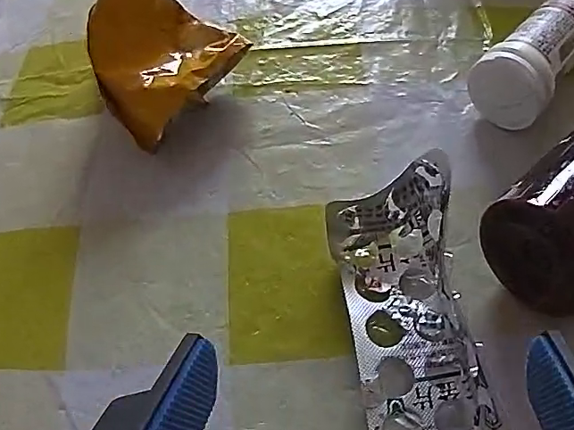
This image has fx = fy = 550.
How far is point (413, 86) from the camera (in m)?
0.228
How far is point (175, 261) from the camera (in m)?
0.179
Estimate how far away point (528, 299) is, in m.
0.171
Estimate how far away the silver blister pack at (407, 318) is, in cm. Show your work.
Actual size ≈ 3.6 cm
Endpoints: (350, 332), (461, 306)
Size in the image = √((461 - 350)² + (332 - 306)²) = 114 px
Distance from the camera = focal length · actual size / size in the image = 550 · 3.6 / 114 = 17.4 cm
